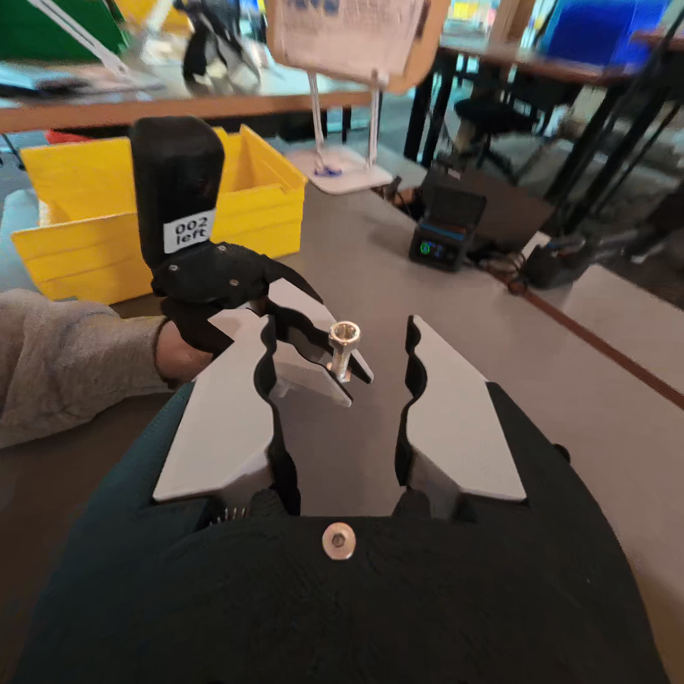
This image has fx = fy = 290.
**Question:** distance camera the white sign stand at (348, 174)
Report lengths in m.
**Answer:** Approx. 0.602 metres

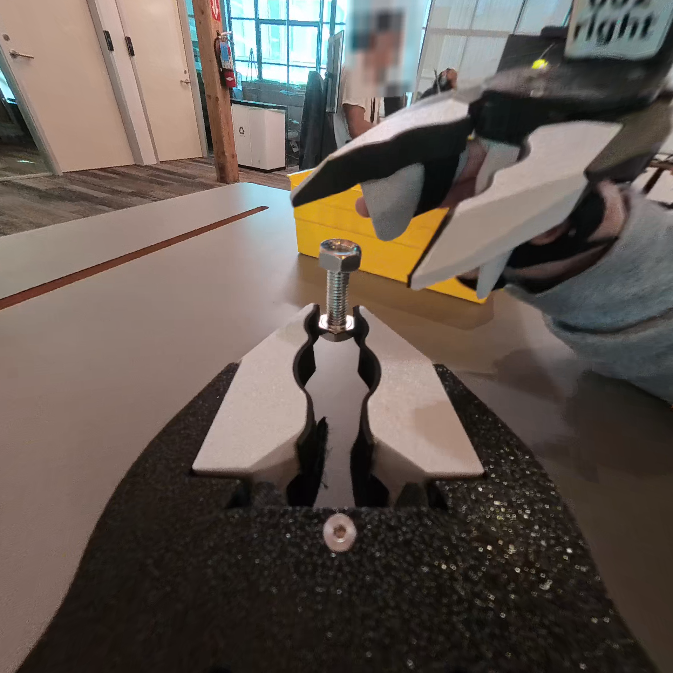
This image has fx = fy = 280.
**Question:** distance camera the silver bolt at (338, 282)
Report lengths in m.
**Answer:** Approx. 0.119 metres

